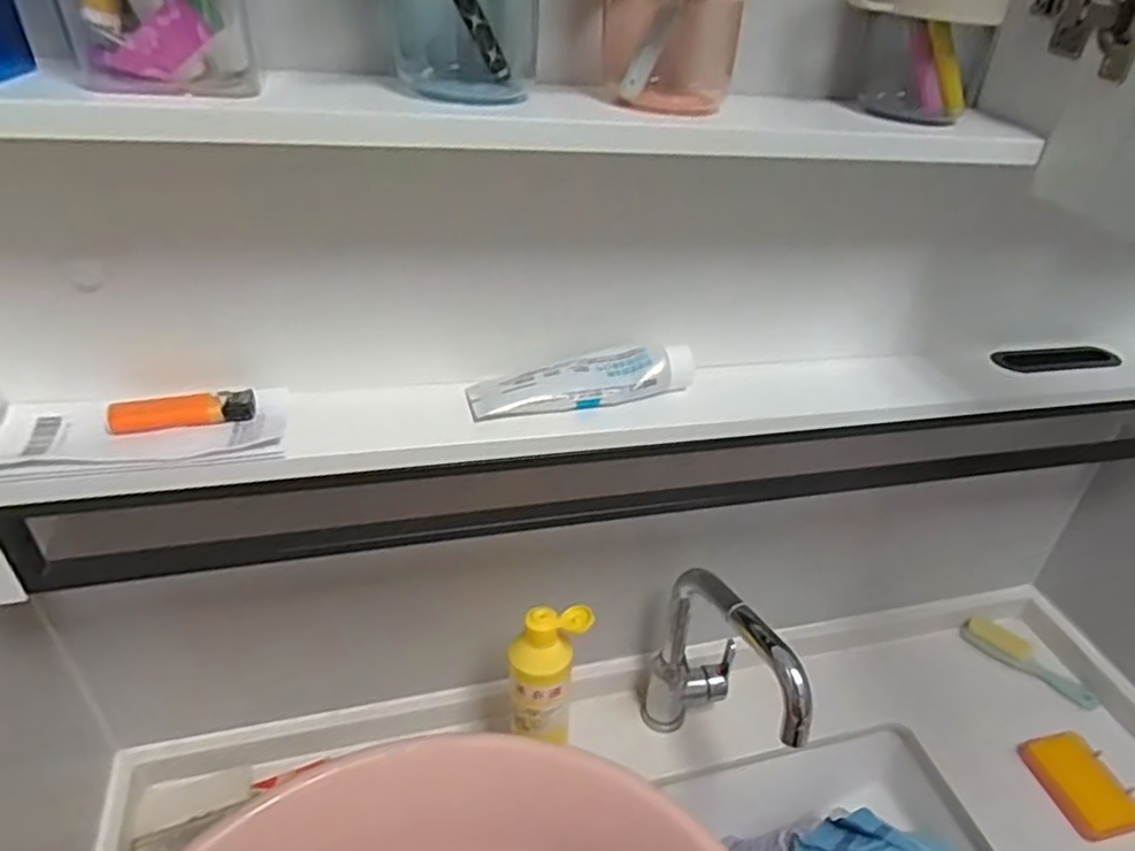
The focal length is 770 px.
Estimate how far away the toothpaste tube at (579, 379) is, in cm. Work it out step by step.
Edge pixels: (470, 410), (693, 359)
True size across the line of sight ≈ 16.6 cm
Size in the image = sqrt((693 - 470)^2 + (410 - 359)^2) = 229 px
Depth = focal length * true size / size in the image = 770 * 16.6 / 229 = 55.8 cm
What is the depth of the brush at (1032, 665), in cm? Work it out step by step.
Edge pixels: (962, 622), (1098, 702)
True size across the line of sight ≈ 18.8 cm
Size in the image = sqrt((1098 - 962)^2 + (702 - 622)^2) = 158 px
Depth = focal length * true size / size in the image = 770 * 18.8 / 158 = 91.6 cm
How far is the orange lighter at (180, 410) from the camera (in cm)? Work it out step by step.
Edge pixels: (105, 420), (256, 404)
True size across the line of sight ≈ 9.5 cm
Size in the image = sqrt((256 - 105)^2 + (420 - 404)^2) = 152 px
Depth = focal length * true size / size in the image = 770 * 9.5 / 152 = 48.1 cm
